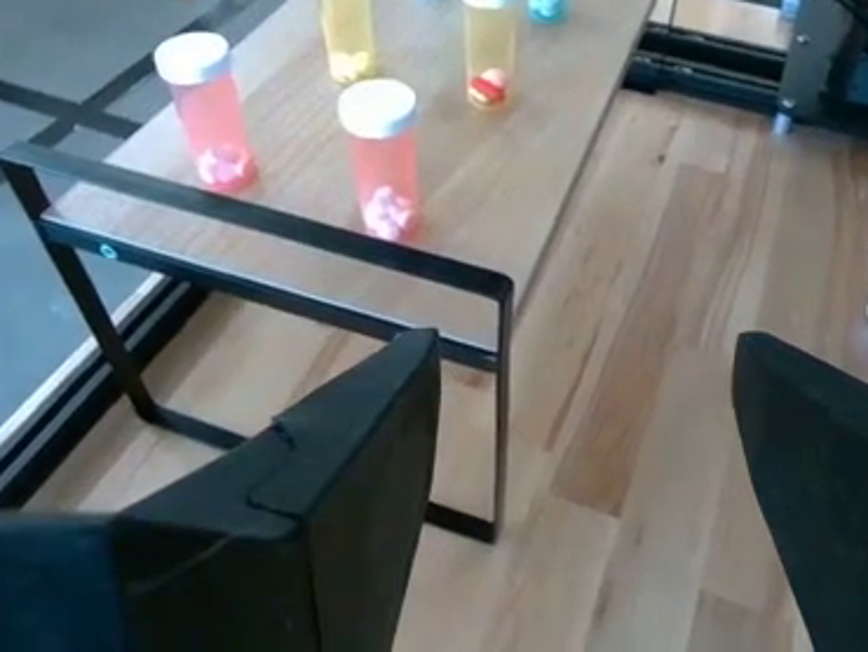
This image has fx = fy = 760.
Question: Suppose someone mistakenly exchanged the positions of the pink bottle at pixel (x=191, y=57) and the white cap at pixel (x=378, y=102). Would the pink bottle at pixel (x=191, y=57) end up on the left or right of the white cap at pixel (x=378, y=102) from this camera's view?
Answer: right

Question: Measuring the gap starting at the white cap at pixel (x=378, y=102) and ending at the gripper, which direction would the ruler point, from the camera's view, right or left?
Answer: right

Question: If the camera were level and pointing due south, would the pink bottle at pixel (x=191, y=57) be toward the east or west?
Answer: east

